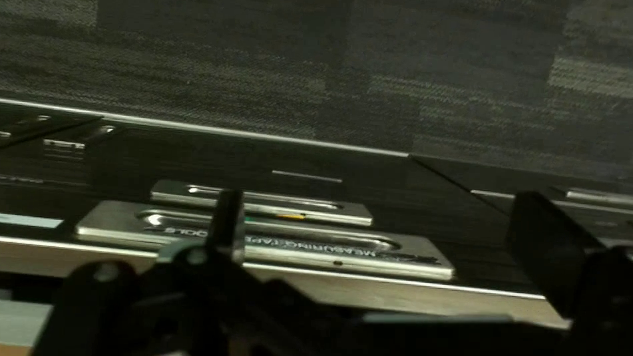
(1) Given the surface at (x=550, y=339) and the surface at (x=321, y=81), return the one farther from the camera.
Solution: surface at (x=321, y=81)
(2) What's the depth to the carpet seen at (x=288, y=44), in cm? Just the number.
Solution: 110.5
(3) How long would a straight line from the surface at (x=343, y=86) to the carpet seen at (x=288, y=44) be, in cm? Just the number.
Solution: 15.7
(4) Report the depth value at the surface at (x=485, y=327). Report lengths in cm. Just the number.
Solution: 9.5
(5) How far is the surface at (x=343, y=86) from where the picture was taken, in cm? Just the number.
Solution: 113.2
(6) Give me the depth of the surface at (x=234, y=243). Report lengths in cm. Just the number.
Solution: 12.6
